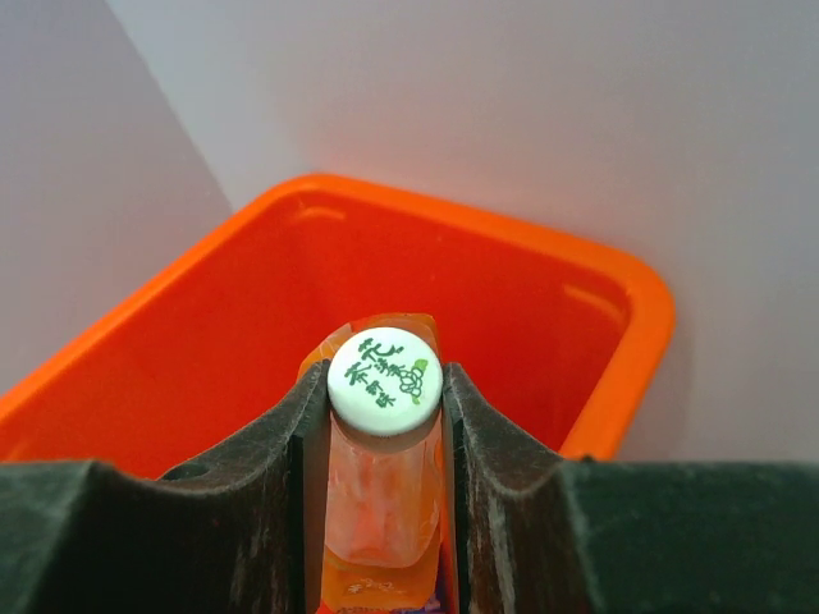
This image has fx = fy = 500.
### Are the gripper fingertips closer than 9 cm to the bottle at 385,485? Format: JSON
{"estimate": true}

